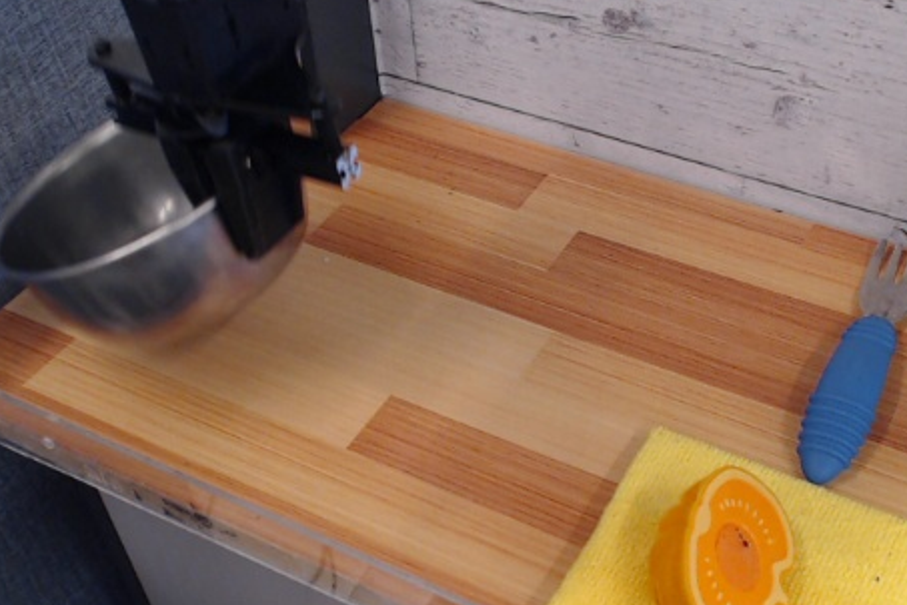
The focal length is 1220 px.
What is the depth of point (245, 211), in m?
0.405
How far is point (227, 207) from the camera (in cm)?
42.6
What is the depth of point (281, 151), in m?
0.388
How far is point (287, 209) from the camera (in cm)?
42.7
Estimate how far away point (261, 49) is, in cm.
38.9
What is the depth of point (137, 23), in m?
0.372
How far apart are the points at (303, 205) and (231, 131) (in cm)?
4.4
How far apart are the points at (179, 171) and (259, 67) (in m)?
0.048
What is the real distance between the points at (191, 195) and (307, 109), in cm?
7.1
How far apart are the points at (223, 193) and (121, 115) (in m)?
0.045
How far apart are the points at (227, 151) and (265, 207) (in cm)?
2.5
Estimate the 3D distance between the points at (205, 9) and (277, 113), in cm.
3.6
